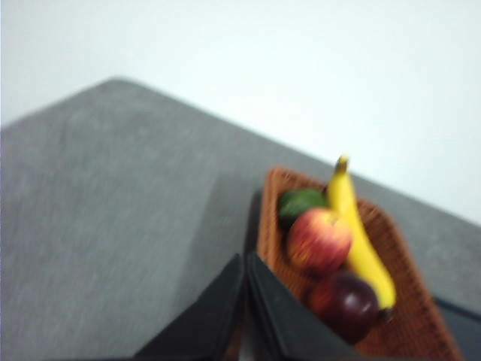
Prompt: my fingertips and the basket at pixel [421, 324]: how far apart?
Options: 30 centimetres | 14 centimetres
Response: 30 centimetres

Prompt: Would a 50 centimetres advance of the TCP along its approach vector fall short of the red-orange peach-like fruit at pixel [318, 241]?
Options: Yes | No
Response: No

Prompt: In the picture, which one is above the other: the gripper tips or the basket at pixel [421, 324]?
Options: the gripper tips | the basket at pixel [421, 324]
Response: the gripper tips

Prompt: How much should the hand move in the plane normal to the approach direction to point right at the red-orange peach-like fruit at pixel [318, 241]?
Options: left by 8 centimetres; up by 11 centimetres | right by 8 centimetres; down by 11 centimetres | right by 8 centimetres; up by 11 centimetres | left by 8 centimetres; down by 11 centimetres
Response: right by 8 centimetres; down by 11 centimetres

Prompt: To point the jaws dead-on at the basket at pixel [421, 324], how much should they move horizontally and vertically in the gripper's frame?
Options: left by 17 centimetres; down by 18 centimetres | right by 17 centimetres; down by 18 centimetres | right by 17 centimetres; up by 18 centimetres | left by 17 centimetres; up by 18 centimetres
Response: right by 17 centimetres; down by 18 centimetres

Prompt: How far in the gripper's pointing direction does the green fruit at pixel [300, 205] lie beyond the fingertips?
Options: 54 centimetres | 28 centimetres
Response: 28 centimetres

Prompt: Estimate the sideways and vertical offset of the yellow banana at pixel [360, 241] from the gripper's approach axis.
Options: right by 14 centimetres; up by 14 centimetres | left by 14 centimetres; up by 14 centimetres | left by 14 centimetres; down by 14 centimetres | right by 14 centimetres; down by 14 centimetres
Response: right by 14 centimetres; down by 14 centimetres

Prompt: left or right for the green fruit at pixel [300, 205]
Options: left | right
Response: right

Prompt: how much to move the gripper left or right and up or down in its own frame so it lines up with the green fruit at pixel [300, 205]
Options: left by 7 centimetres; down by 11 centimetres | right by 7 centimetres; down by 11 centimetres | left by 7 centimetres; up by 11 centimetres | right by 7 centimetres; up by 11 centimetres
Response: right by 7 centimetres; down by 11 centimetres

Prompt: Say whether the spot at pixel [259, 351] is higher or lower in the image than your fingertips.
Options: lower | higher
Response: lower

